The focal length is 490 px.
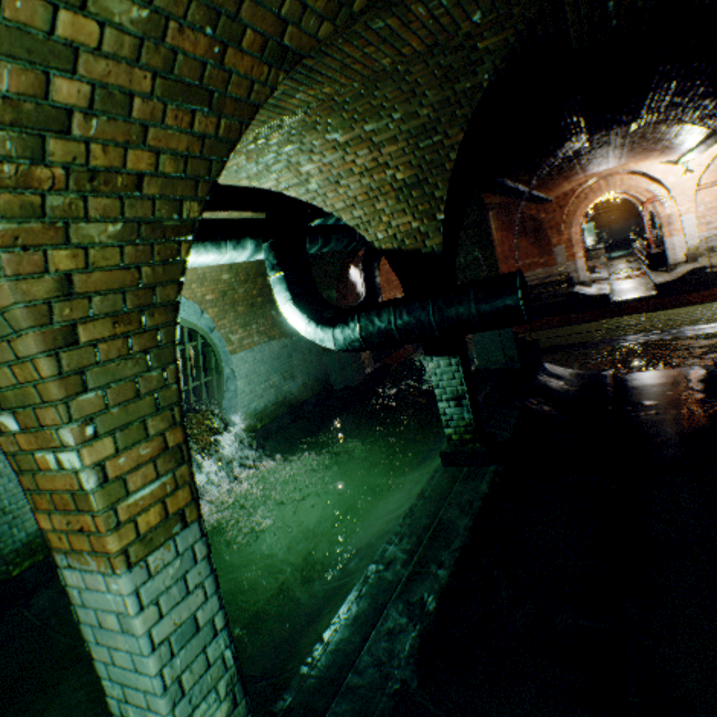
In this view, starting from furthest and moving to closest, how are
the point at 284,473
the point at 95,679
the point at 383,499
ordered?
the point at 284,473
the point at 383,499
the point at 95,679

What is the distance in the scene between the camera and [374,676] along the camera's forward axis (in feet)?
11.6

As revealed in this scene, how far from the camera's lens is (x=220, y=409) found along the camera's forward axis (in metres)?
8.94

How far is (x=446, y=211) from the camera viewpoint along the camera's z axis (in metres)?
5.75

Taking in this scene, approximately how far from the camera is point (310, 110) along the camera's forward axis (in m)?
4.46

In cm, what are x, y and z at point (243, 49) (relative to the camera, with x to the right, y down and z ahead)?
(-49, -131, 198)

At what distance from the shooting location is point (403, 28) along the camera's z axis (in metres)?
3.43

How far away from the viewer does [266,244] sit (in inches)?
263

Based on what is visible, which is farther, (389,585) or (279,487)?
(279,487)

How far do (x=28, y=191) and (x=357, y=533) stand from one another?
5494mm

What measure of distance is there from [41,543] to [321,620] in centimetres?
419

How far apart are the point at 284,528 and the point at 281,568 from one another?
1.03 meters

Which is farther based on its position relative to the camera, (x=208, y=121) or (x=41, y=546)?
(x=41, y=546)

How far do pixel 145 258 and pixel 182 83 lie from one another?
2.33ft

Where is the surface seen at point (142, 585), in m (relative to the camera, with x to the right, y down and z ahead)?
(-0.90, 0.93, 2.01)

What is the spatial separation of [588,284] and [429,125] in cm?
2114

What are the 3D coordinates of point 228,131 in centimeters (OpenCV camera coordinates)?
(-60, -104, 215)

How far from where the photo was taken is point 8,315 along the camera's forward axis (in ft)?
5.26

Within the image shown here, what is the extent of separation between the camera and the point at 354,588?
15.0 feet

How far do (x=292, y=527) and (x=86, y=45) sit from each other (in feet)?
21.7

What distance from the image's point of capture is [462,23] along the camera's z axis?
362 centimetres

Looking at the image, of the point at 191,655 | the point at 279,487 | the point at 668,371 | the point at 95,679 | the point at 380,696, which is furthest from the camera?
the point at 668,371

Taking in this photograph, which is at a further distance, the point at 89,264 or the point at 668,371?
the point at 668,371
